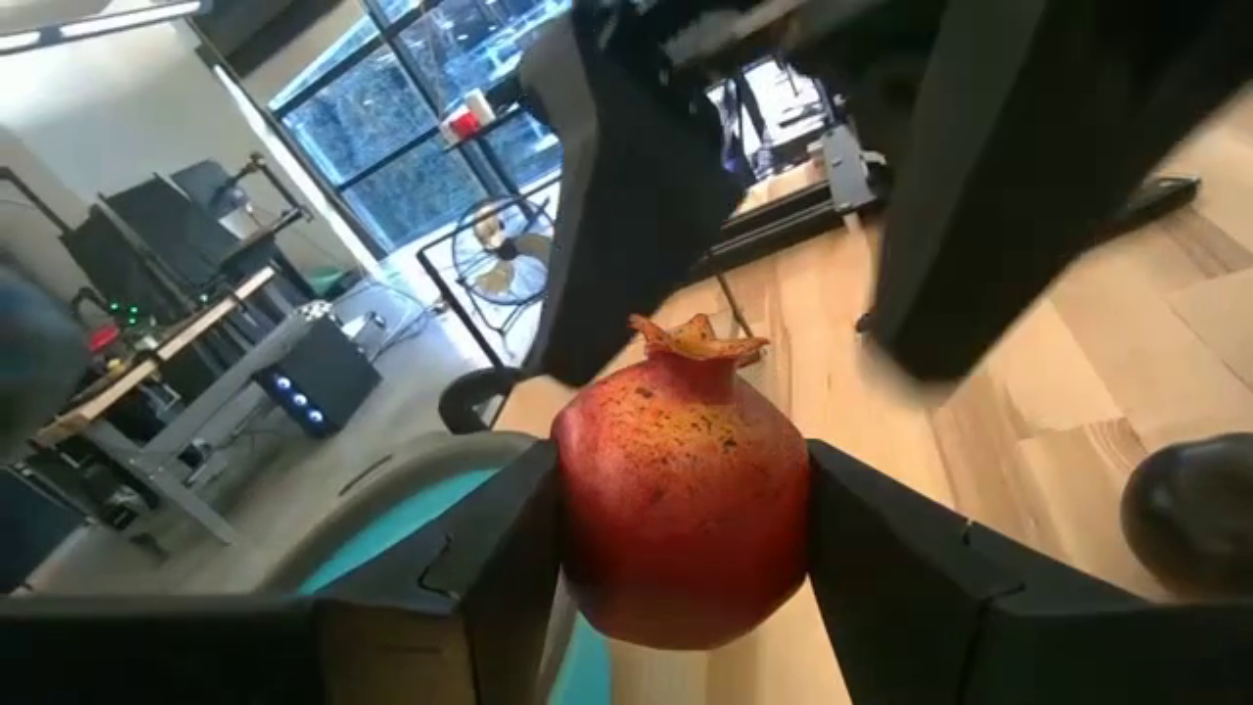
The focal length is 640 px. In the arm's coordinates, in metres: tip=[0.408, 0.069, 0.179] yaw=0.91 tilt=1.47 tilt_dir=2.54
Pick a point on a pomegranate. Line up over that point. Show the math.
Pomegranate: at (680, 451)
Where the gripper would land: (689, 470)
Error right in the image ~ 0.003 m
Error up in the image ~ -0.014 m (measured parallel to the ground, though from here the point appears above the landing spot)
Image right, in the arm's axes = (cos(yaw), sin(yaw)) = (cos(0.91), sin(0.91)) = (0.614, 0.790)
Image up, in the arm's axes = (-sin(yaw), cos(yaw)) = (-0.790, 0.614)
Move = error right * image right + error up * image up = 0.003 * (0.614, 0.790) + (-0.014) * (-0.790, 0.614) = (0.013, -0.006) m
Goal = tip + move = (0.408, 0.069) + (0.013, -0.006) = (0.421, 0.063) m
Distance to move = sqrt(0.013**2 + (-0.006)**2) = 0.014 m
Already lined up (within 0.02 m)? 0.014 < 0.02, so yes
